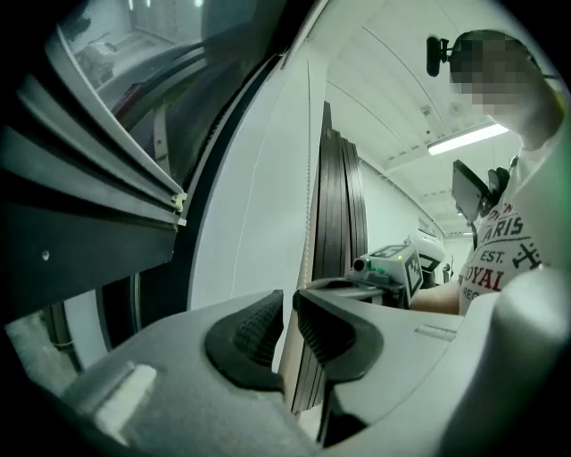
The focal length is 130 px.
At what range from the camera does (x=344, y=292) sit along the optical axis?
13.4 cm

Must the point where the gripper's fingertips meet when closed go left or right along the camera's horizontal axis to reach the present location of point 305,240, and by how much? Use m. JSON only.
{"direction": "right", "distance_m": 0.043}

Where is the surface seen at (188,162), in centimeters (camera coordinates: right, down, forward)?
(-16.9, -11.1, 19.1)

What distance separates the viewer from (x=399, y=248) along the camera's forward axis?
17.0cm

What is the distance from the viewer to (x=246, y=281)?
0.281 m

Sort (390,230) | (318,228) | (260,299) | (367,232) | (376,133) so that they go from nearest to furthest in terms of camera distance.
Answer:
(260,299)
(318,228)
(367,232)
(376,133)
(390,230)

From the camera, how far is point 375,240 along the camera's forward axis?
1.909m

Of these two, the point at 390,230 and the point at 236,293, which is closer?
the point at 236,293

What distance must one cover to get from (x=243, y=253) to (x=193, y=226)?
119 mm

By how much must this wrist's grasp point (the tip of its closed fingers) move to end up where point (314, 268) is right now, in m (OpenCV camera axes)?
(0.082, 0.079, 0.300)

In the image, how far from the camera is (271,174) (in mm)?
325

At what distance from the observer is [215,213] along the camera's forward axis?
273mm

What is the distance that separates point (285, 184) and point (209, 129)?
0.214m

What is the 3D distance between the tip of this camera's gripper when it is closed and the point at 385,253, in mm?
163

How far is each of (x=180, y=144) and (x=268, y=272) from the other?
0.304 metres

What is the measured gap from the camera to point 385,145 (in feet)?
5.352

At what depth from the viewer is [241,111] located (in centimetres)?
27.5

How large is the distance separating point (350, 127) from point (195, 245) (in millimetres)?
2259

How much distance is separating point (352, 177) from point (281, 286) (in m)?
0.653

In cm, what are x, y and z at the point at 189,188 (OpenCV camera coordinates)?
(-16.8, -6.6, 20.1)

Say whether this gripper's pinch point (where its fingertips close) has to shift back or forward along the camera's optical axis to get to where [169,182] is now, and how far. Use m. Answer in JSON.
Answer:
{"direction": "forward", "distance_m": 0.039}

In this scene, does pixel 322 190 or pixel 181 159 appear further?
pixel 322 190

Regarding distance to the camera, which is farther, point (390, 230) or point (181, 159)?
point (390, 230)

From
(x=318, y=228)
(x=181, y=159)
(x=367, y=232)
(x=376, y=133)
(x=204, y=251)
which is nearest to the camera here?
(x=181, y=159)

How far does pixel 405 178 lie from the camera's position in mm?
2161

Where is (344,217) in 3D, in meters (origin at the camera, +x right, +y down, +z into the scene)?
(0.270, -0.041, 0.586)

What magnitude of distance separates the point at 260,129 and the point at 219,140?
0.422ft
